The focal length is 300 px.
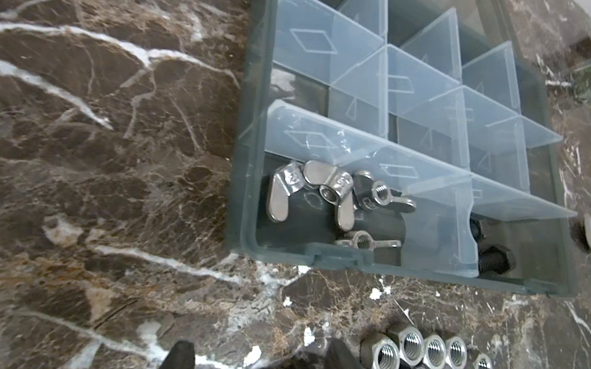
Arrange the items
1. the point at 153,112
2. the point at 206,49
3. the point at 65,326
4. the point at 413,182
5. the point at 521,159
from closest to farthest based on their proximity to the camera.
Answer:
the point at 65,326
the point at 153,112
the point at 206,49
the point at 413,182
the point at 521,159

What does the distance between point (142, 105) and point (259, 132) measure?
7.5 centimetres

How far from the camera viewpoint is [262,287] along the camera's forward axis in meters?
0.184

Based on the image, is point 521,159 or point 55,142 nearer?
point 55,142

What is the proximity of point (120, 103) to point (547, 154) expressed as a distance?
363mm

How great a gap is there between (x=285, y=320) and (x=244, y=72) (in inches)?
5.95

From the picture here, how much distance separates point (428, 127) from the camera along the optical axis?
9.74 inches

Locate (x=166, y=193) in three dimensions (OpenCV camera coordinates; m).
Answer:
(-0.073, 0.005, 0.164)

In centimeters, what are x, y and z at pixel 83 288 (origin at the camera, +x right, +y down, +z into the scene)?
(-10.2, 4.7, 13.5)

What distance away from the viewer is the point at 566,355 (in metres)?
0.348

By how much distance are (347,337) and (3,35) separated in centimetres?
25.5

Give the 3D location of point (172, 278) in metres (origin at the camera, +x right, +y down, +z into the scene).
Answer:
(-0.067, 0.048, 0.157)

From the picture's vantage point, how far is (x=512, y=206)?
27.5cm

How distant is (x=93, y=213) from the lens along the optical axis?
0.143 m

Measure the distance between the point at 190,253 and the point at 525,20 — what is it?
54.8cm

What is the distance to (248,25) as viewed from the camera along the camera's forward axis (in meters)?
0.216

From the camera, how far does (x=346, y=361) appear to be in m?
0.085

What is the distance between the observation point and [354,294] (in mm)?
220

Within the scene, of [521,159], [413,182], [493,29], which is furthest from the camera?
[493,29]

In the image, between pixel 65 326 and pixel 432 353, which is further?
pixel 432 353

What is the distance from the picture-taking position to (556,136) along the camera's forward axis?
0.982 feet

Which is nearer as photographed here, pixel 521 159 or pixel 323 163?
pixel 323 163
